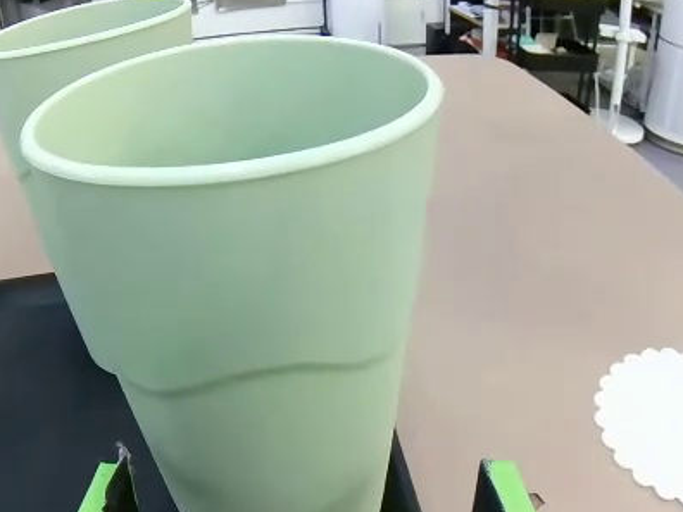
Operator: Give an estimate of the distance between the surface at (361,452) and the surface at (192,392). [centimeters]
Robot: 5.1 centimeters
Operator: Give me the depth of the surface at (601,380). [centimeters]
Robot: 27.4 centimeters
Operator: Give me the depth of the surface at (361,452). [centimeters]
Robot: 15.1 centimeters
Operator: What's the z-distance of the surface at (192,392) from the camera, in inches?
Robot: 4.7 inches
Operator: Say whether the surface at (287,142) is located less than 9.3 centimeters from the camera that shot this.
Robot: no
